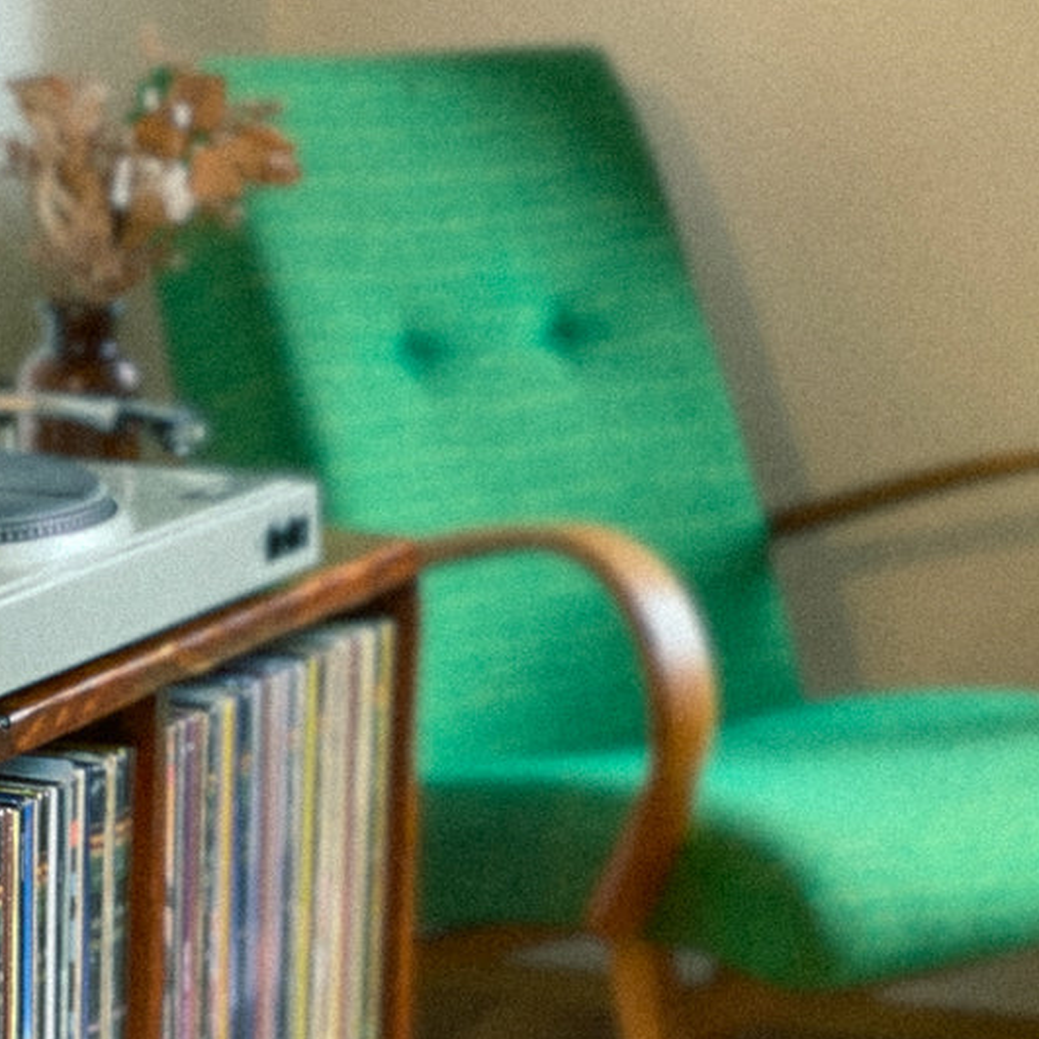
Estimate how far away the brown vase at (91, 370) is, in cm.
221.9
